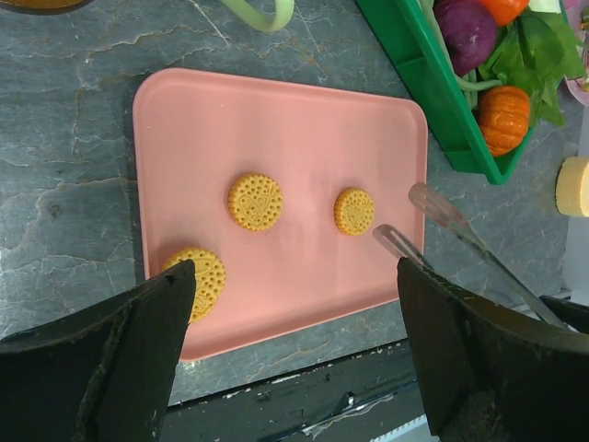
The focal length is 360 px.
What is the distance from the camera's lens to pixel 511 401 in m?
0.069

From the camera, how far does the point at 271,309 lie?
330mm

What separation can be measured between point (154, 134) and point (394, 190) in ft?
0.839

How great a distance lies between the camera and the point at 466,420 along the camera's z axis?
0.088m

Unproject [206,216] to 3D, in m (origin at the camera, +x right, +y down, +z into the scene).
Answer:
(-0.074, -0.004, 0.286)

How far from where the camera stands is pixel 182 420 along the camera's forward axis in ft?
0.970

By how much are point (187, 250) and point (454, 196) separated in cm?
35.6

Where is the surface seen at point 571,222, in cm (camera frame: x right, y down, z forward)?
(52.3, 0.1, 68.9)

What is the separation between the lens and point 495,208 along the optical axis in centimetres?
53.1

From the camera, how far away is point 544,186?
0.614 metres

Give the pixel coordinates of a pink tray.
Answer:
(304, 120)

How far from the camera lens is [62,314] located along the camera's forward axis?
0.240m

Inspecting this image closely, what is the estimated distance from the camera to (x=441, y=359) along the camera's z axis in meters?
0.103

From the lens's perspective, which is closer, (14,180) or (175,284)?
(175,284)

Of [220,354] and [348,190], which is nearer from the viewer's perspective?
[220,354]

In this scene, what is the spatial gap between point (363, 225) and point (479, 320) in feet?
0.936

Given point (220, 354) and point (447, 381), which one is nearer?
point (447, 381)

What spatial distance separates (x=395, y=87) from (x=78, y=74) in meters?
0.297
